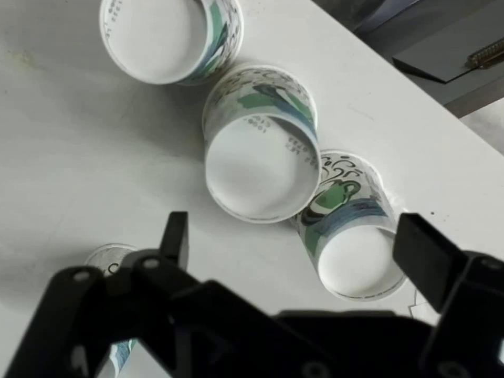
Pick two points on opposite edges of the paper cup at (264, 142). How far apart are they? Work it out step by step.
Actual size ~ 6.2 cm
Opposite edges: (205, 147), (317, 139)
Size in the image = sqrt((317 - 205)**2 + (147 - 139)**2) = 112 px
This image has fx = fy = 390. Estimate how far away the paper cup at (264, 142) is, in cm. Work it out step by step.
Distance from the camera = focal length * actual size / size in the image = 390 * 6.2 / 112 = 21.6 cm
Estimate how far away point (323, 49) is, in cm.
30.5
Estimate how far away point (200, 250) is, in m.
0.383
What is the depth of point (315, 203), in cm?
28.1
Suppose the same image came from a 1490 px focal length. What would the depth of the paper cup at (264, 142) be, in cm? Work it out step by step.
Distance from the camera = focal length * actual size / size in the image = 1490 * 6.2 / 112 = 82.5 cm
